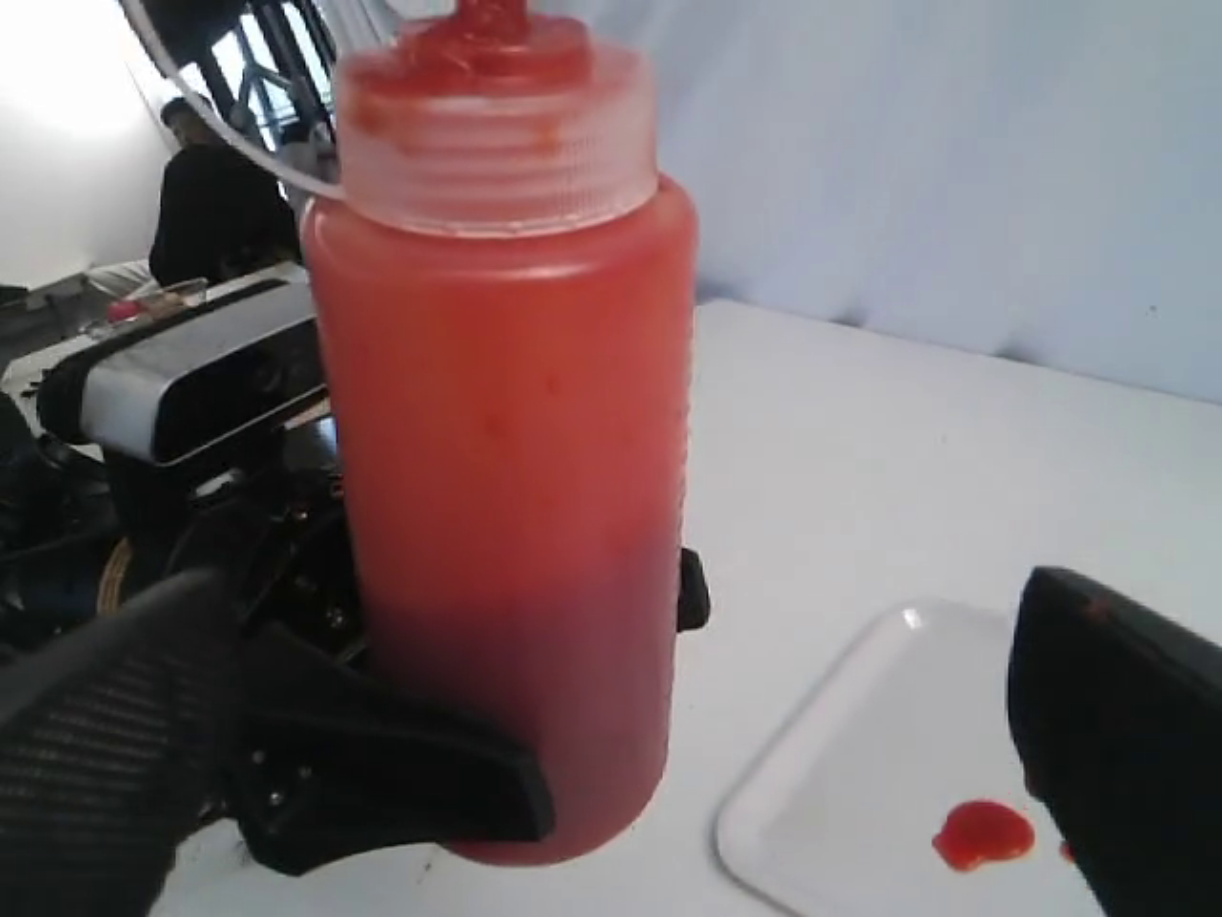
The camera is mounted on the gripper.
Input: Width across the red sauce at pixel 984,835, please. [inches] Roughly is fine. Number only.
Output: 1
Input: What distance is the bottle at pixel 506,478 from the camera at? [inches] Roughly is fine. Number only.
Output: 6
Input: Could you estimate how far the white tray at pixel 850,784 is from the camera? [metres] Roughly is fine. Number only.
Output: 0.44
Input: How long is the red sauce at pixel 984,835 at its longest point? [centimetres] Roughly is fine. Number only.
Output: 4
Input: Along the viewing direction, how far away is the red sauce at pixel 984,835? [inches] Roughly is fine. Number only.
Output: 16
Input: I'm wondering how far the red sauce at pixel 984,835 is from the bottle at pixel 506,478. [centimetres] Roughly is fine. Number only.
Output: 34
